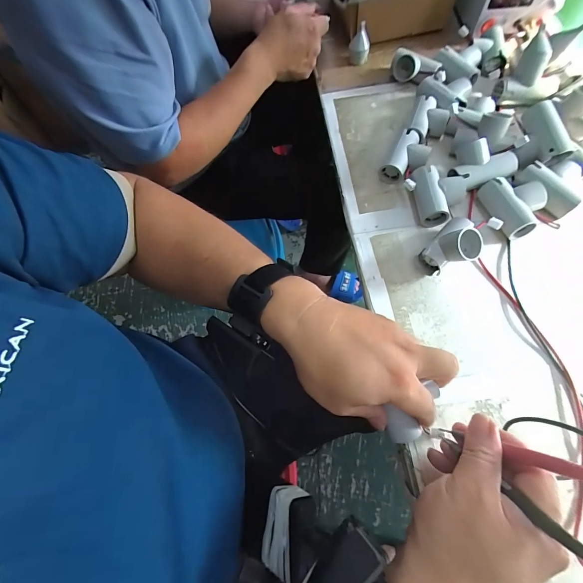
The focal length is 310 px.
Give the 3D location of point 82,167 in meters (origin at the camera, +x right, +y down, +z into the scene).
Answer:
(-0.176, -0.104, 0.263)

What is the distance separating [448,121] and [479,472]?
446mm

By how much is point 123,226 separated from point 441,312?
1.114ft

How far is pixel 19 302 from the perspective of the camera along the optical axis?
162 millimetres

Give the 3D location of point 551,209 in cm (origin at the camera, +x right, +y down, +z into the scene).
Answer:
(31.9, -10.1, 38.2)

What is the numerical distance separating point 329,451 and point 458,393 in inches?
30.23

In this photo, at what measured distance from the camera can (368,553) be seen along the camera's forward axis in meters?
0.208

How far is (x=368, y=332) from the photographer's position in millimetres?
250

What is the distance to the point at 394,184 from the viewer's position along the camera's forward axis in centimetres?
43.6

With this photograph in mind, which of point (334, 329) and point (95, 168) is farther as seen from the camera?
point (95, 168)

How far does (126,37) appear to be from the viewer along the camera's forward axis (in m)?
0.348

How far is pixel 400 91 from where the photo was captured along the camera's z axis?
52.4 centimetres

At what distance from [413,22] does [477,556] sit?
30.25 inches

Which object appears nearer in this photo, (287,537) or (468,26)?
(287,537)

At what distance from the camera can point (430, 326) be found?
352 millimetres

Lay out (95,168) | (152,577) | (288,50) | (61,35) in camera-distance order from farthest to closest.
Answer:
(288,50)
(61,35)
(95,168)
(152,577)

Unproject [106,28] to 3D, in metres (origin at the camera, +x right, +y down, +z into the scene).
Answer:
(-0.200, -0.284, 0.336)

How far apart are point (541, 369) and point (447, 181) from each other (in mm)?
244

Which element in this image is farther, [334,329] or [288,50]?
[288,50]

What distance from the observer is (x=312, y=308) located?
249mm

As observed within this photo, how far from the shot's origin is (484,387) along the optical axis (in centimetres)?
31.6

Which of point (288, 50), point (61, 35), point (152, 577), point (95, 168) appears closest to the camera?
point (152, 577)

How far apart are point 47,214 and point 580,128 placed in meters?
0.628
